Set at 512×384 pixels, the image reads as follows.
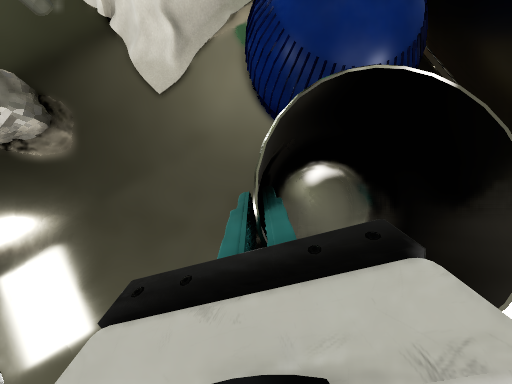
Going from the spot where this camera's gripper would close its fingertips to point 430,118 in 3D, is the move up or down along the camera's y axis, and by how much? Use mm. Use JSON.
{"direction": "up", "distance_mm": 77}

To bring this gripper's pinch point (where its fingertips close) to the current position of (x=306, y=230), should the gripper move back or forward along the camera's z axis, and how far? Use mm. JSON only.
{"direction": "forward", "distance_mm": 99}

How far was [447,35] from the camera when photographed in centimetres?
35.4

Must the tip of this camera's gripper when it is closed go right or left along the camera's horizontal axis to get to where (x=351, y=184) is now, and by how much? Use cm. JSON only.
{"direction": "right", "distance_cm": 15.0}

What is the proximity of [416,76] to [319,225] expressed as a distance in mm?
205

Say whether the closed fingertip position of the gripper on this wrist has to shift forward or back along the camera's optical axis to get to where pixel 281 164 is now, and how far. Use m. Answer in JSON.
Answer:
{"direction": "forward", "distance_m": 0.085}

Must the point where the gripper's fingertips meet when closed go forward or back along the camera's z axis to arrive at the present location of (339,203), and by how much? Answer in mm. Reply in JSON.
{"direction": "forward", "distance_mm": 104}

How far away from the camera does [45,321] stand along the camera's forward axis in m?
0.329

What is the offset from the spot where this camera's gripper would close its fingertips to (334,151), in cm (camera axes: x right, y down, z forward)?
(11.8, -7.0, 9.1)

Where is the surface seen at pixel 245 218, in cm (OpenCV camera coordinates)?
(-0.7, 1.9, 12.9)

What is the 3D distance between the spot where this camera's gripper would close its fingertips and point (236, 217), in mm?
57

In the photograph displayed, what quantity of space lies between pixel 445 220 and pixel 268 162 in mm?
194

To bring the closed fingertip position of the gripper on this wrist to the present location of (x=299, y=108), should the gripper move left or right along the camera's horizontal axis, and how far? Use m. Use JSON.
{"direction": "right", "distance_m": 0.035}

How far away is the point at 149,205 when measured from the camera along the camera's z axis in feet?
1.146

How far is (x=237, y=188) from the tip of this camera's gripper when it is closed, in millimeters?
166

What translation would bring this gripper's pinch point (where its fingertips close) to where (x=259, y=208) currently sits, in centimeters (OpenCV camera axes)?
(0.2, 1.4, 5.1)

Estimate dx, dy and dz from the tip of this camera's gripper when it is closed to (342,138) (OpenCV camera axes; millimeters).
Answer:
(119, -83, 67)

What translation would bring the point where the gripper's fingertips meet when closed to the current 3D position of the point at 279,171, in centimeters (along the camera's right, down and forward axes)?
(3.4, -4.0, 9.2)

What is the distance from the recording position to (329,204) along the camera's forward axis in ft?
0.950

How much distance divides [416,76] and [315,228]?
20.9 centimetres
